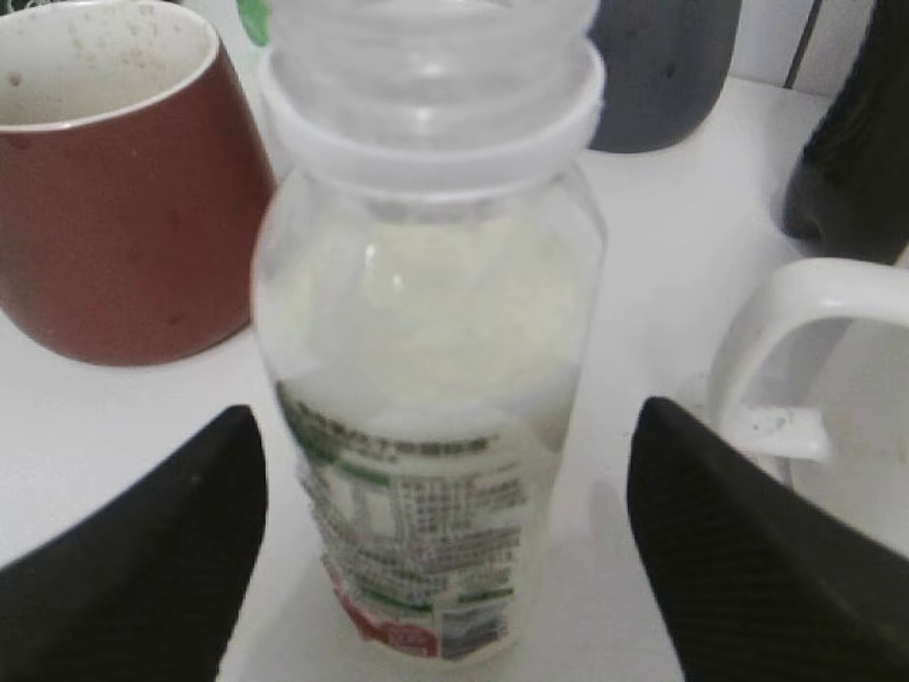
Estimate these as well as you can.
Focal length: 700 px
Operator: Which side of the white mug at (844, 439) do I put my fingers on to slide it farther from the gripper, left or right, in the camera view?
Robot: left
Operator: Scanning the photo bottom row first and moving up, which gets encountered later, the white mug at (844, 439) or the bottle at (847, 198)?
Robot: the bottle
Operator: If the photo were a map with north at the top, would the white mug at (844, 439) be north of the bottle at (847, 198)?
Robot: no
